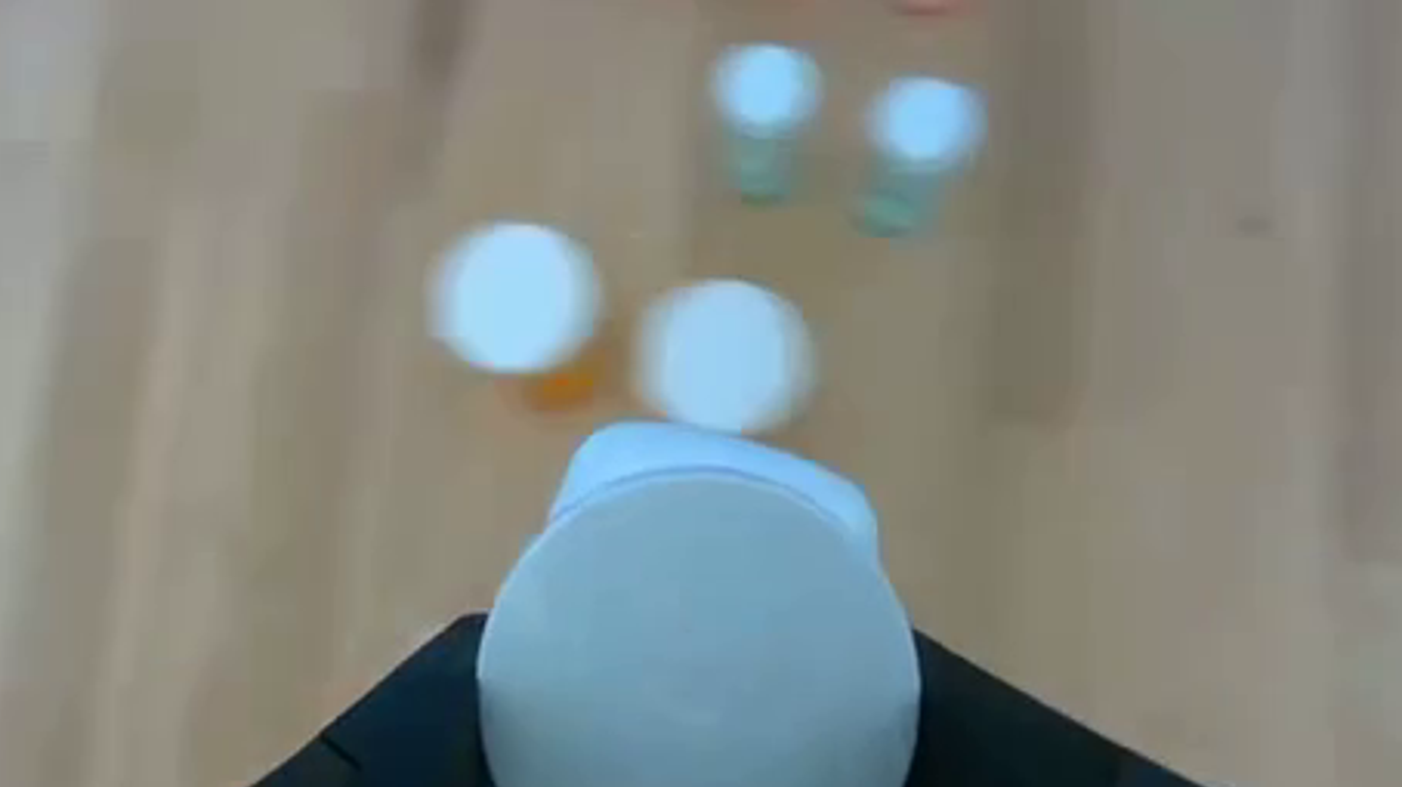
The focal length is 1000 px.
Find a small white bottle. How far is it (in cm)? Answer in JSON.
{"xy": [767, 75], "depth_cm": 29.4}
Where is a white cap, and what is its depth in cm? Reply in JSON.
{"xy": [514, 285], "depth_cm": 28.8}
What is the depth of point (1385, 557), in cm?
36.5
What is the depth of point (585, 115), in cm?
36.3
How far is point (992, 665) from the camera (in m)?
0.372
